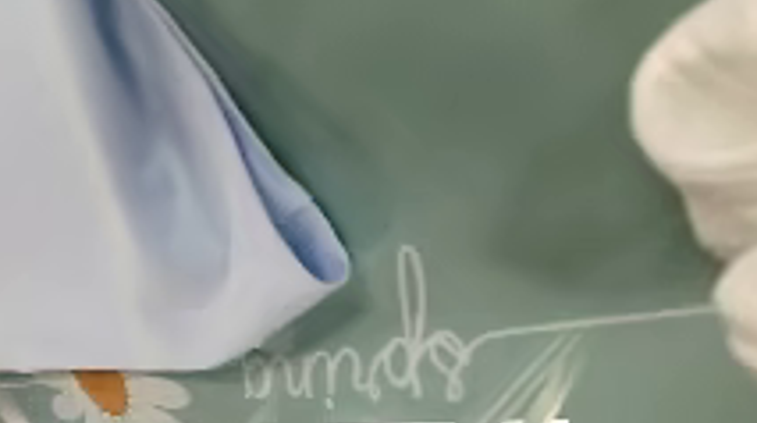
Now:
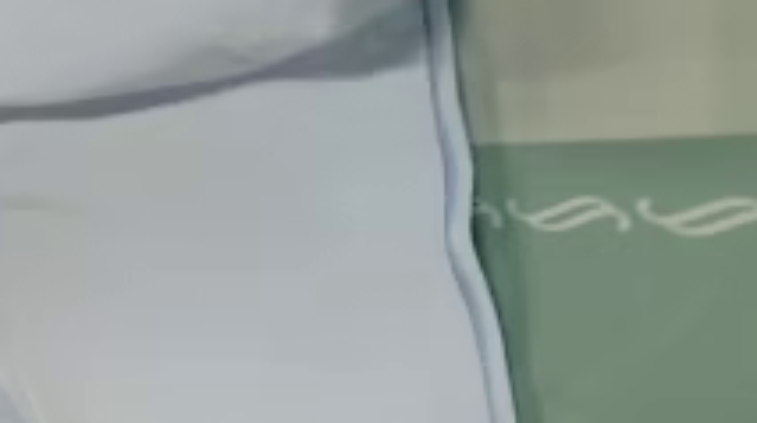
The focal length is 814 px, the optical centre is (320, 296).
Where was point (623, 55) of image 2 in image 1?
out of view
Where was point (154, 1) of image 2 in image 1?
out of view
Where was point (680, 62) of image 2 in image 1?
out of view
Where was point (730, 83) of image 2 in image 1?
out of view
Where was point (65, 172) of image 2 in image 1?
out of view
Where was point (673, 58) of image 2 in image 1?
out of view
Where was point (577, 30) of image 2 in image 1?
out of view
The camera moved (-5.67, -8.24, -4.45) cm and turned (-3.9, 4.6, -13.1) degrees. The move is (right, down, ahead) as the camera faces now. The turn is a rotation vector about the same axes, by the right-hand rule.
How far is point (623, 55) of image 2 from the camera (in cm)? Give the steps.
Match in image 1: out of view, so can't triangulate
Estimated depth ≈ 19.2 cm
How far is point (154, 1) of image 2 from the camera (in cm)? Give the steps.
Match in image 1: out of view, so can't triangulate
Estimated depth ≈ 28.7 cm
